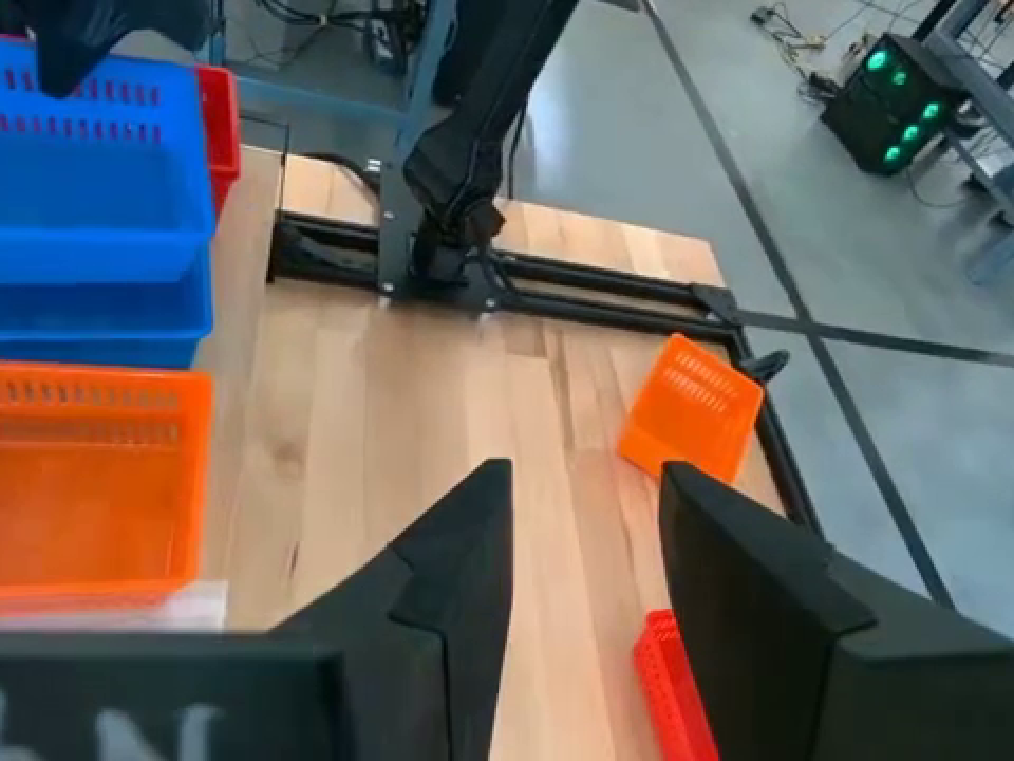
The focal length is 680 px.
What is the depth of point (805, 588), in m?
0.06
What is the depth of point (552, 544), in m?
0.58
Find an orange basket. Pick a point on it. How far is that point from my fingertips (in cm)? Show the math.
Where the fingertips would meet: at (579, 492), depth ≈ 10.9 cm
Orange basket: at (24, 466), depth ≈ 33.9 cm
Forward = object depth - fingertip depth = 33.9 - 10.9 = 23.0 cm
Right of the fingertips ≈ -25.8 cm
Down from the fingertips ≈ 2.7 cm
Total distance = √(forward² + right² + down²) = √(23.0² + (-25.8)² + 2.7²) = 34.7 cm
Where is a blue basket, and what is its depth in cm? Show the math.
Pixel: (11, 187)
Edge pixels: (27, 45), (27, 282)
Size in pixels = 282 - 45 = 237 px
Physical size ≈ 11.2 cm
Depth = focal length · physical size / size in pixels = 680 · 11.2 / 237 = 32.1 cm
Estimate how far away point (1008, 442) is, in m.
2.22
